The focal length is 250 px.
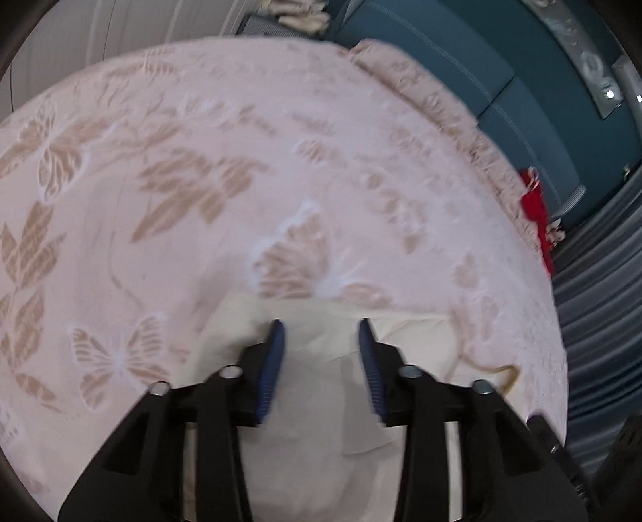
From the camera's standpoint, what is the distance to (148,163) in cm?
14.6

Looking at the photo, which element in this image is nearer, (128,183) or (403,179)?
(128,183)

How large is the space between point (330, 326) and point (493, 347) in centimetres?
28.9

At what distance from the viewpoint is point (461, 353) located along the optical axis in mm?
237

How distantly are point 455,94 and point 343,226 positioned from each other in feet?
4.21

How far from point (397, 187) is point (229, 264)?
0.868ft

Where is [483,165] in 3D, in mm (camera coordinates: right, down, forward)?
(710, -419, 852)

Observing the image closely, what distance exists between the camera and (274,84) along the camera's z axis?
12.02 inches

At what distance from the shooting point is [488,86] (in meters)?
0.85

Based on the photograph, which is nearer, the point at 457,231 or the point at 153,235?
the point at 153,235

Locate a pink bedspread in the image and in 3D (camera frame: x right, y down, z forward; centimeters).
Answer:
[200,180], at (-9.2, -6.1, 16.6)

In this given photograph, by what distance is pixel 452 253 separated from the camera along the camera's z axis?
1.068 ft

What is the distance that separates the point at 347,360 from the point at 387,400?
3.92 inches

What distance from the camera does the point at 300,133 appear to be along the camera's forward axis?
0.878ft

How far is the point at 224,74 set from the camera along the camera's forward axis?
0.26 m

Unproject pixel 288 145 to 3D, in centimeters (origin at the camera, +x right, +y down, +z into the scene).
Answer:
(-3.5, -12.4, 24.4)

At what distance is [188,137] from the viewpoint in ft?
0.58

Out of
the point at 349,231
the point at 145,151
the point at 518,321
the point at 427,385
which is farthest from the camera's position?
the point at 518,321
